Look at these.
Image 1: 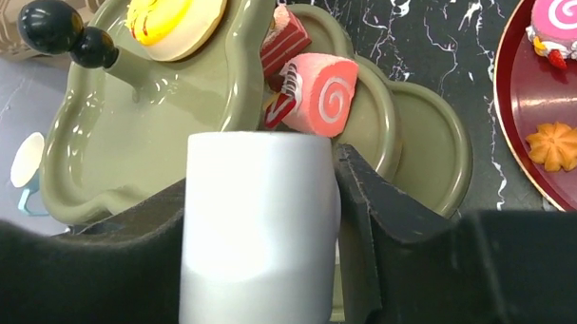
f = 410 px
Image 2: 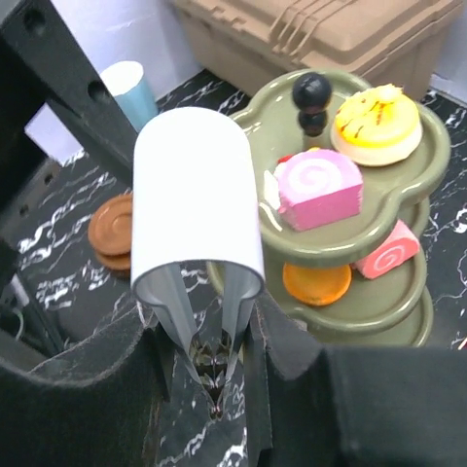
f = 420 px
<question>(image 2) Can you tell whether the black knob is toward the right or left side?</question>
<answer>right</answer>
